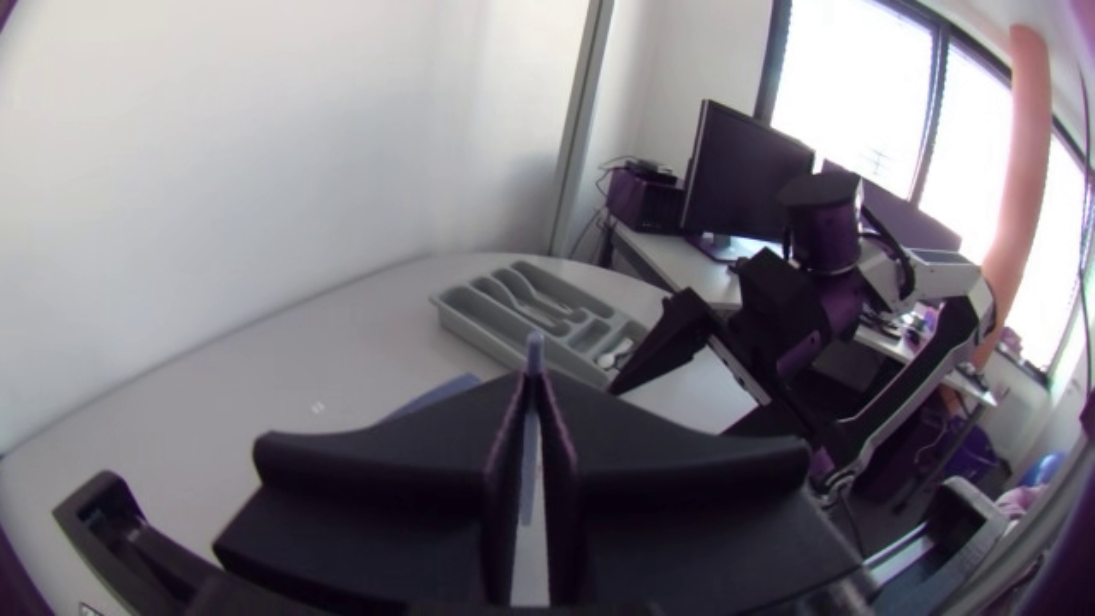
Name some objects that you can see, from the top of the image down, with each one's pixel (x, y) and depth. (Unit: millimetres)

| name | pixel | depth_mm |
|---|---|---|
| black computer monitor | [738, 165] | 1201 |
| black box | [654, 204] | 1398 |
| white desk | [668, 262] | 1232 |
| gray cutlery tray | [495, 312] | 719 |
| blue flat object | [464, 382] | 303 |

